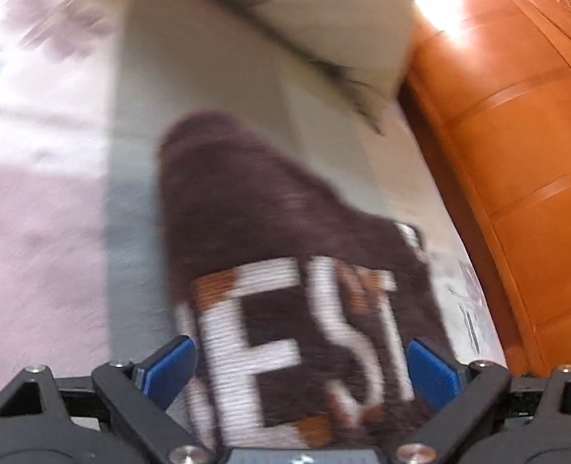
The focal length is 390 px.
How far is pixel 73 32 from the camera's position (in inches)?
9.50

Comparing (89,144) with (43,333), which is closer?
(43,333)

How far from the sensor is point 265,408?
0.560 feet

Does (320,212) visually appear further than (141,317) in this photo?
Yes

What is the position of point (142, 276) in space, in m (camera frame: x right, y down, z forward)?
(-0.080, 0.024, 0.205)

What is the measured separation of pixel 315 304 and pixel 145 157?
0.145 meters

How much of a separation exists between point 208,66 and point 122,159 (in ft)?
0.558

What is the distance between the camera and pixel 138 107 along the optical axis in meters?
0.261

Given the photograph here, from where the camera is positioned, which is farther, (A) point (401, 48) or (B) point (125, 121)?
(A) point (401, 48)

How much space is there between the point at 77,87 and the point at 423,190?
58.0 cm

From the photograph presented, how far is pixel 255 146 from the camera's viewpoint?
0.251 metres

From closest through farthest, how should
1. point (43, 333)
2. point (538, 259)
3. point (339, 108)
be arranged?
point (43, 333) < point (339, 108) < point (538, 259)

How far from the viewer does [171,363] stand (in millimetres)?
115

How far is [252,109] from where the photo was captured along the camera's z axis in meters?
0.371

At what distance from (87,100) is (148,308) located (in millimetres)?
145

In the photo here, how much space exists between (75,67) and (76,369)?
203 mm

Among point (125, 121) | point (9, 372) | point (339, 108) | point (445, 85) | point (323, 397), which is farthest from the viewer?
point (445, 85)

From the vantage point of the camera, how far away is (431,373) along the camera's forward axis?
0.376ft

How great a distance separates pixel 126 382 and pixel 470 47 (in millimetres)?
1081

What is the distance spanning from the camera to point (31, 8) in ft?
0.713

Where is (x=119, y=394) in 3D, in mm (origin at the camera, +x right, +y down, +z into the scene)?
(-38, 37, 78)

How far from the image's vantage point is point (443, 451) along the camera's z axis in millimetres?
57

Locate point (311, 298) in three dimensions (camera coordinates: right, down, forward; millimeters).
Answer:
(15, 38, 220)
